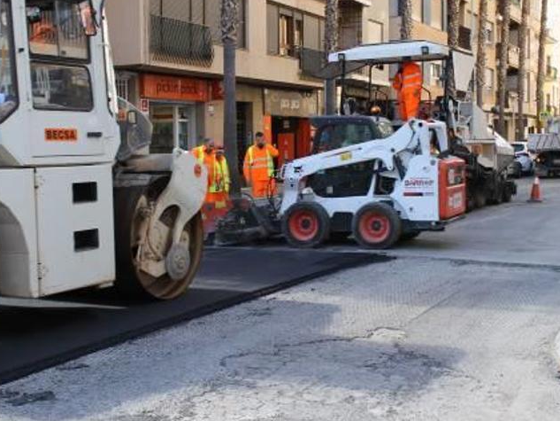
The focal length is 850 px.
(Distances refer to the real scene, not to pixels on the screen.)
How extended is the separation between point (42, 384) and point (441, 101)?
1145cm

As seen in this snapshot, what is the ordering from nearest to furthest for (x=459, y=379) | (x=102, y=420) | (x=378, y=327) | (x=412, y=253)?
1. (x=102, y=420)
2. (x=459, y=379)
3. (x=378, y=327)
4. (x=412, y=253)

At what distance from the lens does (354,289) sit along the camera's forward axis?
30.9 feet

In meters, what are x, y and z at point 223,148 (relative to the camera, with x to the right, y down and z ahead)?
(-1.44, -1.58, 21.60)

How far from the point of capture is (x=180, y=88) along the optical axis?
88.1 ft

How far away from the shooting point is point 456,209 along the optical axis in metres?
13.1

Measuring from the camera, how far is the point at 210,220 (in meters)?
14.0

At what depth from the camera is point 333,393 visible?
18.4 feet

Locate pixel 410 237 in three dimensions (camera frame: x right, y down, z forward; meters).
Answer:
(2.13, 0.44, 13.98)

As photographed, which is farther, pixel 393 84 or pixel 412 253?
pixel 393 84

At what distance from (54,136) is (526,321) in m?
4.49

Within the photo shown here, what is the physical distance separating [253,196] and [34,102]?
30.6 ft

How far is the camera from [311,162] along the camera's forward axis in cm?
1313

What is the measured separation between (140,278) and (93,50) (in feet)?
7.29

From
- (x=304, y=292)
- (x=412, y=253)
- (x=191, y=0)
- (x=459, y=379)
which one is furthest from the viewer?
(x=191, y=0)

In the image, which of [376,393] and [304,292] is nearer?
[376,393]

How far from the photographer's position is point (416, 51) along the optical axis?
47.9ft

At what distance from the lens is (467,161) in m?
19.0

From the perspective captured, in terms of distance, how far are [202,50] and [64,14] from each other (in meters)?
19.6

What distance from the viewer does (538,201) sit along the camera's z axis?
21850 mm

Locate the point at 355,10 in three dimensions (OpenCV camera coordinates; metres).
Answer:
(3.35, -8.91, 37.89)

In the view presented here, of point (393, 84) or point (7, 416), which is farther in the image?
point (393, 84)

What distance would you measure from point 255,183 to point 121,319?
29.1 feet
